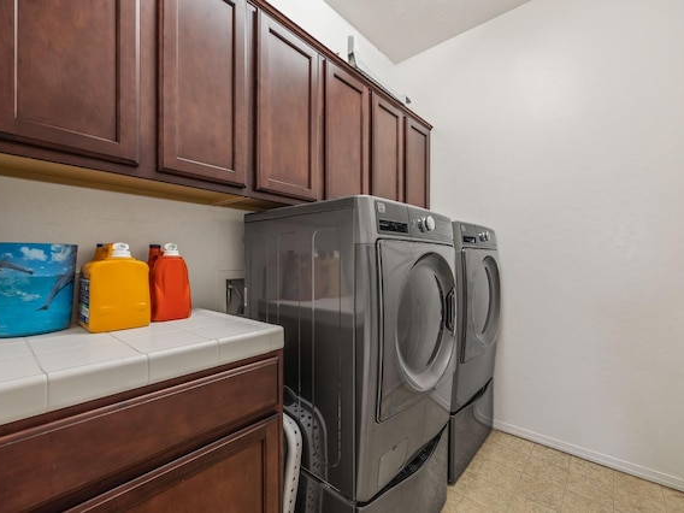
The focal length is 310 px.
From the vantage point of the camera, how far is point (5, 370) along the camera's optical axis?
2.18ft

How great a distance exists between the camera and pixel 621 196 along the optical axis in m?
1.82

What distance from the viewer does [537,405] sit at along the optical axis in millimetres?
2091

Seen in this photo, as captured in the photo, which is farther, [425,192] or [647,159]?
[425,192]

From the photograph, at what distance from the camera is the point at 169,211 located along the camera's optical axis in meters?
1.47

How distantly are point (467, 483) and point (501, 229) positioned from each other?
1643mm

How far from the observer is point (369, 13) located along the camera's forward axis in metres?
2.30

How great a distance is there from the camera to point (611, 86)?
6.10 feet

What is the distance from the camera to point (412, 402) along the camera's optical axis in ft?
4.04

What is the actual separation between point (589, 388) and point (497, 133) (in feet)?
6.05

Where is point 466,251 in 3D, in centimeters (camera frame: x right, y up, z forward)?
(74, 3, 182)

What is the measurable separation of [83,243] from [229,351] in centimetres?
81

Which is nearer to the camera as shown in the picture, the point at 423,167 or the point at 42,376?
the point at 42,376

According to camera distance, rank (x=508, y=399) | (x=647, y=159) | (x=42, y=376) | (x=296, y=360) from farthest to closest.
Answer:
(x=508, y=399) > (x=647, y=159) > (x=296, y=360) > (x=42, y=376)

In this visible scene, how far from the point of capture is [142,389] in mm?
757

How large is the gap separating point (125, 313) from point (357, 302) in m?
0.78

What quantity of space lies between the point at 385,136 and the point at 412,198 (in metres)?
0.53

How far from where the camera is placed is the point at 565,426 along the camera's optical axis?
1.99 m

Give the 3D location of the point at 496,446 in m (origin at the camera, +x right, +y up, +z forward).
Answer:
(1.05, -1.28, 2.06)

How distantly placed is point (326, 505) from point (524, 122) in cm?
255

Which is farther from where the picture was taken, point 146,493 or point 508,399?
point 508,399

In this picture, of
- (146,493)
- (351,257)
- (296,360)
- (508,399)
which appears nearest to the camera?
(146,493)

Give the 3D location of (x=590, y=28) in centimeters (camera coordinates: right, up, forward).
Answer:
(159, 146, 193)
